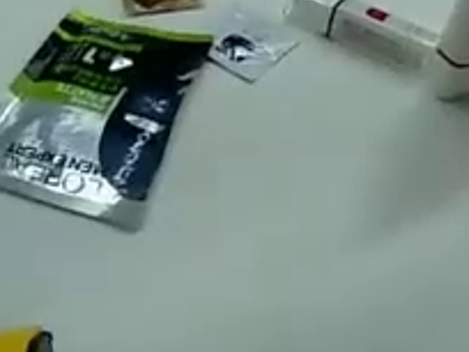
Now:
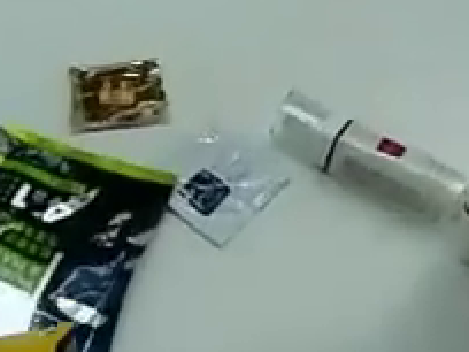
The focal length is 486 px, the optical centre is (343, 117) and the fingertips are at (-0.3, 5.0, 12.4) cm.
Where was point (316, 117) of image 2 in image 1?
out of view
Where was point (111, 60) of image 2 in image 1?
out of view
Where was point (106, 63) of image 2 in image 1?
out of view
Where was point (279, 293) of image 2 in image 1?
[297, 111]
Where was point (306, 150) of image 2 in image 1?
[312, 22]
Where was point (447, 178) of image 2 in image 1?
[423, 38]
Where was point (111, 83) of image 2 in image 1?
out of view
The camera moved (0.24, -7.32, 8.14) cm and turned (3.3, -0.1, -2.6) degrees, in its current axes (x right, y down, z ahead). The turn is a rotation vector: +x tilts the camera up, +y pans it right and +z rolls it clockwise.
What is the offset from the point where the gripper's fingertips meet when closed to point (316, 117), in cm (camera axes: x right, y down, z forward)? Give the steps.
Match in image 1: out of view, so can't triangulate
Depth by eye ≈ 29.3 cm
Right of the camera = (x - centre x) * depth / focal length = (316 - 343) * 29.3 / 486 = -1.6 cm
Down from the camera = (y - centre y) * depth / focal length = (117 - 117) * 29.3 / 486 = 0.0 cm
From the fingertips = (right, down, depth) - fingertips = (-1.6, 0.0, 29.3) - (-0.3, 5.0, 12.4) = (-1.3, -5.0, 16.9) cm
Between the fingers? no
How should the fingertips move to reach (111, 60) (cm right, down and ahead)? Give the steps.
Match in image 1: out of view, so can't triangulate
Depth by eye ≈ 31.8 cm
Right of the camera ≈ -16.6 cm
Down from the camera ≈ -4.0 cm
From the fingertips = (right, down, depth) - fingertips = (-16.6, -4.0, 31.8) - (-0.3, 5.0, 12.4) = (-16.3, -9.0, 19.4) cm
Between the fingers? no
